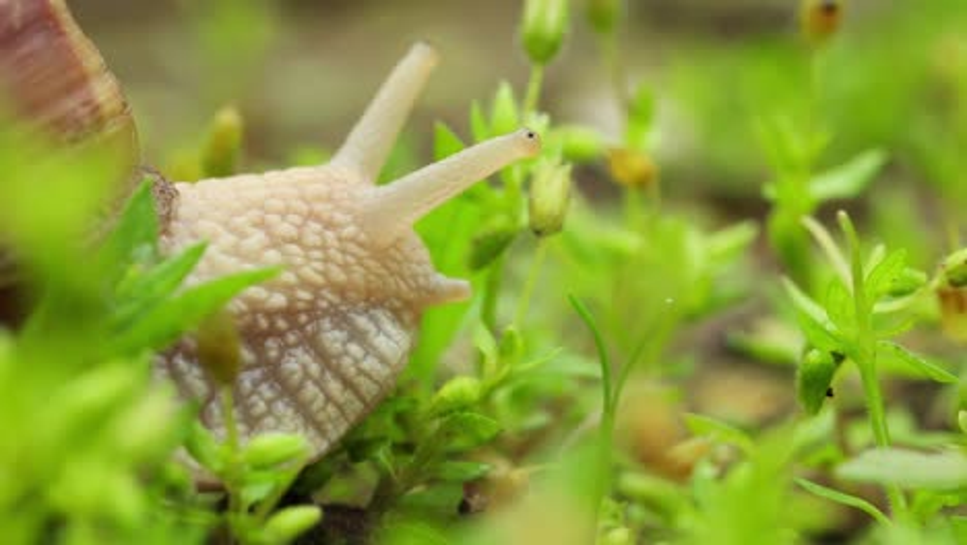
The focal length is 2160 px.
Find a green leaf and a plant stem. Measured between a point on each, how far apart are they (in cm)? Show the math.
Green leaf: pixel (186, 310), depth ≈ 18.4 cm
Plant stem: pixel (868, 356), depth ≈ 20.6 cm
Gap in the image plane ≈ 6.2 cm
Depth gap = 20.6 − 18.4 = 2.2 cm
Distance = √(gap in the image plane² + depth gap²) = √(6.2² + 2.2²) = 6.6 cm
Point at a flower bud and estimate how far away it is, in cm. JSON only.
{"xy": [550, 199], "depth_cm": 21.9}
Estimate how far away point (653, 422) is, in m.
0.23
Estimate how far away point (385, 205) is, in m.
0.23
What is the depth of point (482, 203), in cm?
23.6
